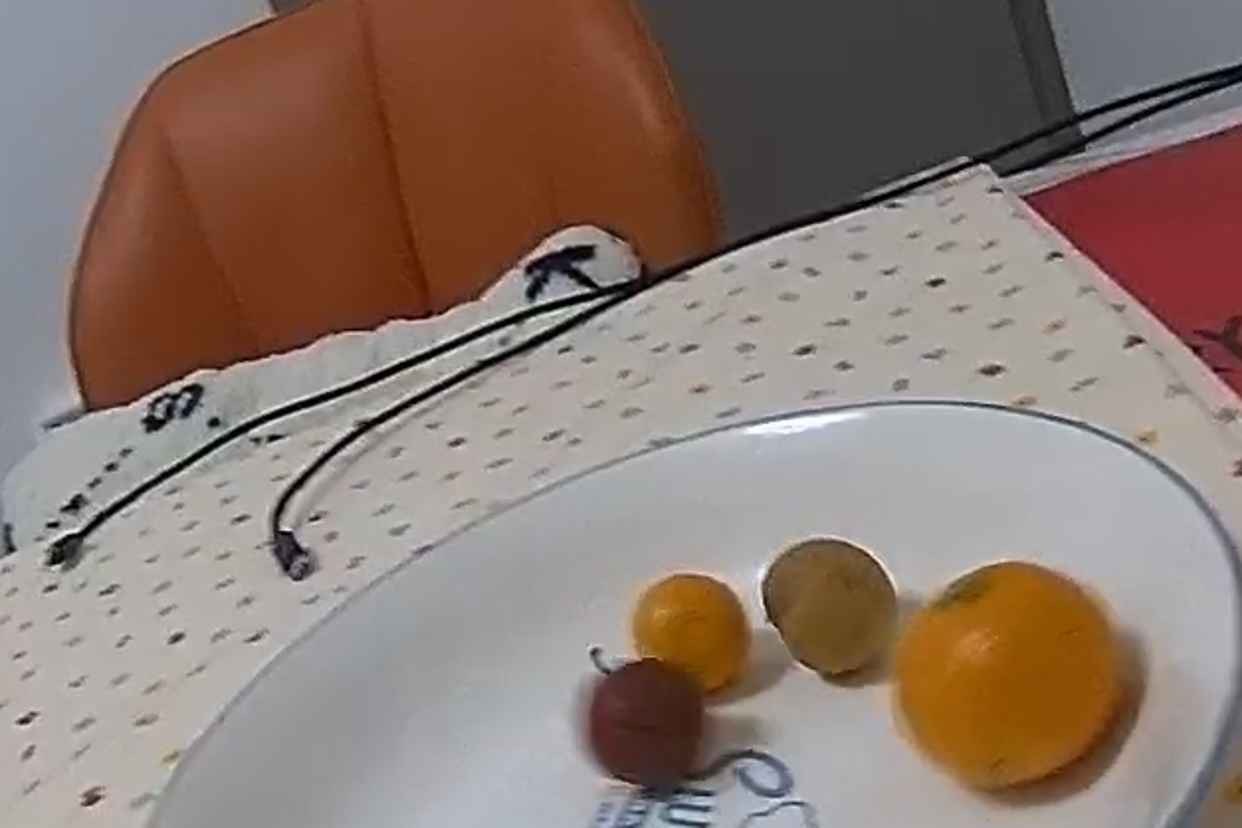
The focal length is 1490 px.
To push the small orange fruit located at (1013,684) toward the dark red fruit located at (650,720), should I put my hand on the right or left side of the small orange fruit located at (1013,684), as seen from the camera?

Right

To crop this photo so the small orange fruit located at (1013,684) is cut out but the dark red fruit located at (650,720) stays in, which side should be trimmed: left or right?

Right

